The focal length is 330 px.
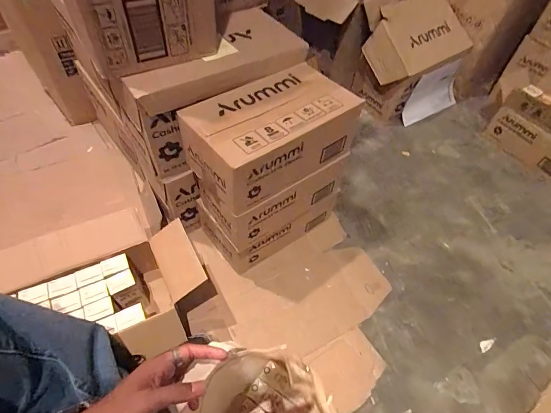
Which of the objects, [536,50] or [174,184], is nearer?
[174,184]

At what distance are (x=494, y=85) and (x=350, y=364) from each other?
1115mm

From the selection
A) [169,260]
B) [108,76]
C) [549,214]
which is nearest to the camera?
[108,76]

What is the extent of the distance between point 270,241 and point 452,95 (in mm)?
918

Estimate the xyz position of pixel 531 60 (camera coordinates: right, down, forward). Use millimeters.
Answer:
(833, -476, 1081)

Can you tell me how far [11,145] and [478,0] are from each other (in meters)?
1.488

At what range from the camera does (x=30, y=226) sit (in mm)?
841

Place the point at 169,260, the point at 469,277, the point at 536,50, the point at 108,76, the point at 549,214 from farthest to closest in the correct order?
the point at 536,50, the point at 549,214, the point at 469,277, the point at 169,260, the point at 108,76

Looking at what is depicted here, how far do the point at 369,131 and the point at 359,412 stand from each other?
2.729 ft

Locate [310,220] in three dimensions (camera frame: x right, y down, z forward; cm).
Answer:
(8.5, 3.4, 81.8)

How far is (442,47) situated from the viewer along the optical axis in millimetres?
1043

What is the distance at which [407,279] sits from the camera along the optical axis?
81.8 centimetres

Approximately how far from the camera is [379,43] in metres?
1.007

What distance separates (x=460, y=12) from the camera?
1.085 m

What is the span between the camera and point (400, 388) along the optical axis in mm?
669

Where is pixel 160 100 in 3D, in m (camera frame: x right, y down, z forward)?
(-0.191, -0.175, 0.553)

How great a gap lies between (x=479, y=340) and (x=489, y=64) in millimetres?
972

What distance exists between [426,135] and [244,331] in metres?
0.865

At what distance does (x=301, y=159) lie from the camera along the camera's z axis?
598 mm

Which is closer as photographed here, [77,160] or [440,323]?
[440,323]

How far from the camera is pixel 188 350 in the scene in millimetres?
385

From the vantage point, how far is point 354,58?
1.104 meters

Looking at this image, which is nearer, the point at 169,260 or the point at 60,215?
the point at 169,260
